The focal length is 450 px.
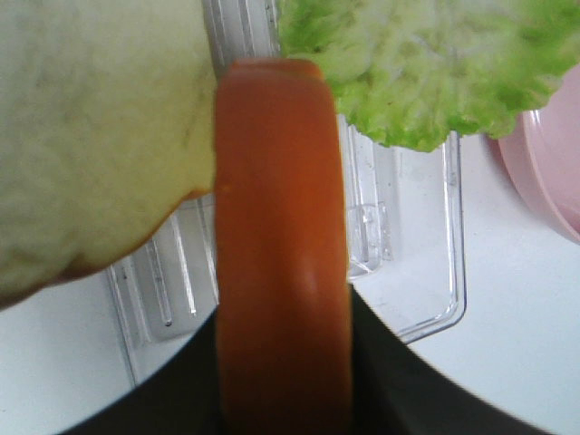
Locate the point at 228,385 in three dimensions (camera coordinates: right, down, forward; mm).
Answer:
(-9, 29, 69)

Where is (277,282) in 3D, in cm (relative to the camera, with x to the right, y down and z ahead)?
(-0.2, 1.3, 6.7)

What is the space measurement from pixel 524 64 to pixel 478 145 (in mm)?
100

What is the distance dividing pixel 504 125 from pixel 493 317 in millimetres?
156

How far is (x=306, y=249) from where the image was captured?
68 millimetres

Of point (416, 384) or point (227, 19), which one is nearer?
point (416, 384)

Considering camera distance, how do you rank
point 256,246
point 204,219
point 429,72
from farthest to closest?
point 204,219 > point 429,72 > point 256,246

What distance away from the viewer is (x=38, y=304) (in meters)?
0.170

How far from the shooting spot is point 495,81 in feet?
0.499

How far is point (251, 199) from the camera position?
0.068 meters

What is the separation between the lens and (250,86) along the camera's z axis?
0.238ft

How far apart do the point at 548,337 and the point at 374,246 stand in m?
0.158

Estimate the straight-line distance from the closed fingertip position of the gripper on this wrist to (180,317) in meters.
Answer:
0.087

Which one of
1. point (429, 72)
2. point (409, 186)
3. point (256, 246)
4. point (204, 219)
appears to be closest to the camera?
point (256, 246)

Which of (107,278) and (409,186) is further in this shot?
(409,186)

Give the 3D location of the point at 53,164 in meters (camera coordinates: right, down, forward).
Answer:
(-0.044, -0.006, 0.085)

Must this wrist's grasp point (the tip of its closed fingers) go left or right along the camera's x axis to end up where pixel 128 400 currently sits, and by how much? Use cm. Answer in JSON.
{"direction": "left", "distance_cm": 2.4}

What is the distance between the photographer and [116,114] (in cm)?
10.3

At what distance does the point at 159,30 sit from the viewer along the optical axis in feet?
0.404

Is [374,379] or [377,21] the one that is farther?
[377,21]

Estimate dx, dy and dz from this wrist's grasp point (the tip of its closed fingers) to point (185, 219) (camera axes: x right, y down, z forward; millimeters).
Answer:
(-42, -23, 63)

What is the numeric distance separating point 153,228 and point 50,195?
35 mm

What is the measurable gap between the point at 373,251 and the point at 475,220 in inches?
2.63

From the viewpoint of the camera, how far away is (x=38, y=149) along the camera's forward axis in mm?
82

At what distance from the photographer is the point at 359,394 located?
7.8 cm

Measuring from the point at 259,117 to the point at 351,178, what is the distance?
0.147 metres

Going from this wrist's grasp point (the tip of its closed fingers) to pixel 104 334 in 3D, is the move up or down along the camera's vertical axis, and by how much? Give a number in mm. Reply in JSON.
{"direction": "down", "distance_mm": 23}
